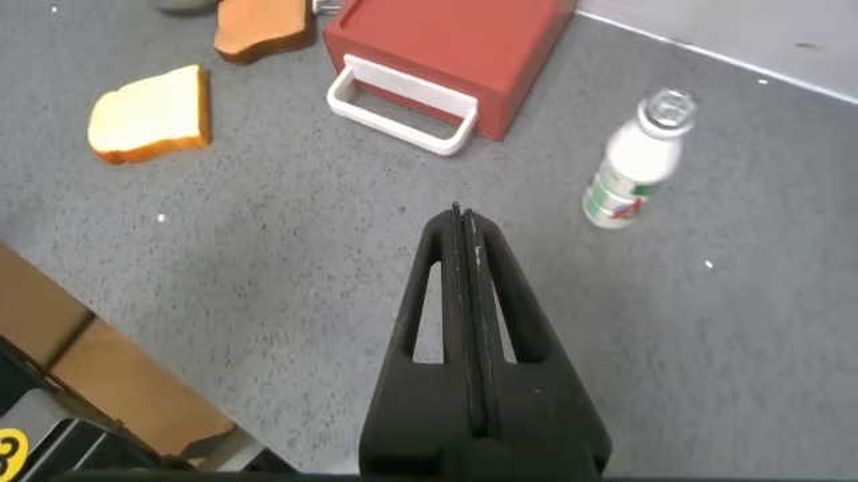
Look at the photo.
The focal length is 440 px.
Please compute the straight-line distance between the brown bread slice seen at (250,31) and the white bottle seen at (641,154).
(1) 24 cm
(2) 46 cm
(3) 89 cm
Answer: 2
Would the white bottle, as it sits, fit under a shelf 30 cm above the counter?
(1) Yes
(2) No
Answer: 1
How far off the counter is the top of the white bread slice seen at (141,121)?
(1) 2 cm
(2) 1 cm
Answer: 1
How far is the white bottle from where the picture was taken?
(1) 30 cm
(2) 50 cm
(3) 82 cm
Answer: 1
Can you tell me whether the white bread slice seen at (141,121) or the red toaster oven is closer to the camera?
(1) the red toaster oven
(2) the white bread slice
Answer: 1
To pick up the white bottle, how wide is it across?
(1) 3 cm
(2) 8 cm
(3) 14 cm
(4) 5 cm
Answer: 4
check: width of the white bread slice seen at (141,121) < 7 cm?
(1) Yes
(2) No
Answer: 2
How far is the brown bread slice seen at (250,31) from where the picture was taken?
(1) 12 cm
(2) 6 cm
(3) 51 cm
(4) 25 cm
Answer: 3
